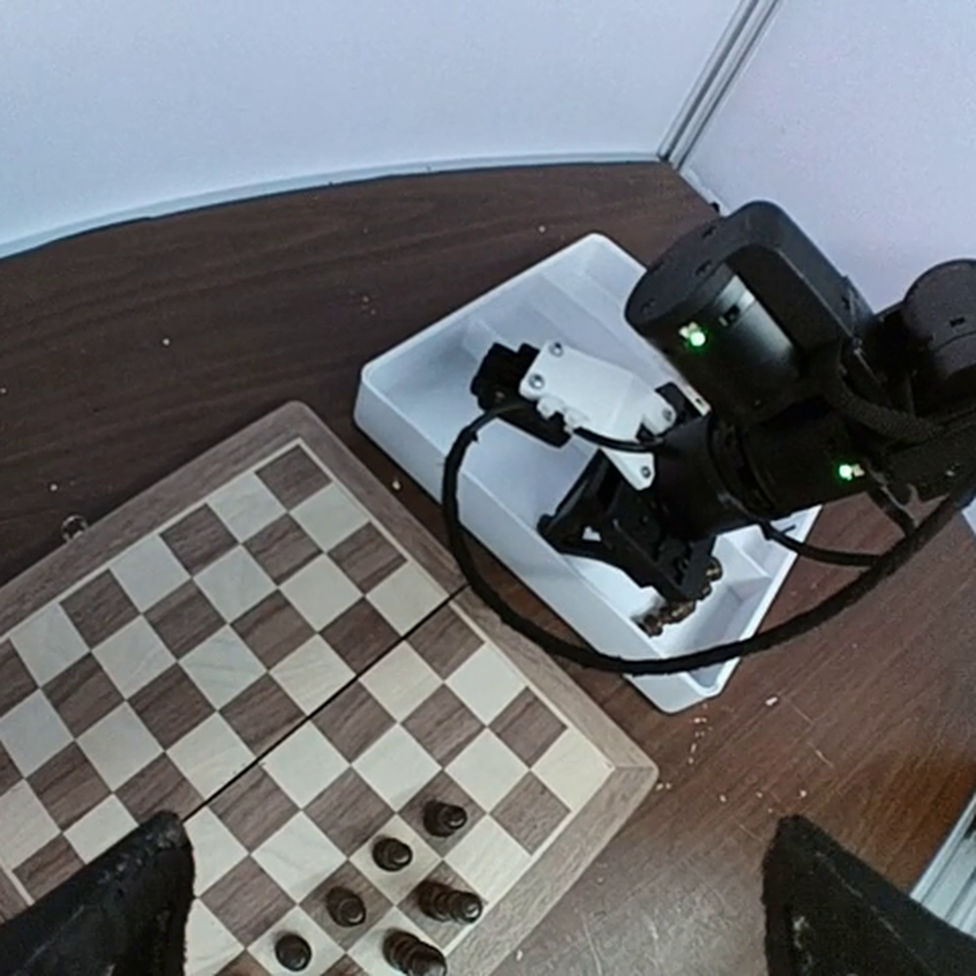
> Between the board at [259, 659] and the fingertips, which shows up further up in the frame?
the board at [259, 659]
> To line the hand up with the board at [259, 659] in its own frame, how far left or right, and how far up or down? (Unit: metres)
left 0.102 metres; down 0.102 metres
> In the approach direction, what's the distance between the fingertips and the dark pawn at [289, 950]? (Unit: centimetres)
roughly 7.7 centimetres
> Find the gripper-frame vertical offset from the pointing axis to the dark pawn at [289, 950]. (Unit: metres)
down 0.178 metres
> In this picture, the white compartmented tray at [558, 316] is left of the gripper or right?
right
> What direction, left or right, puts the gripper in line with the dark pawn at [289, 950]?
left
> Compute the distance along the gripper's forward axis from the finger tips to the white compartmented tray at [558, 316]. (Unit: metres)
roughly 0.444 metres
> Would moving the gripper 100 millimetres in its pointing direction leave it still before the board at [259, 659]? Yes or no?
yes
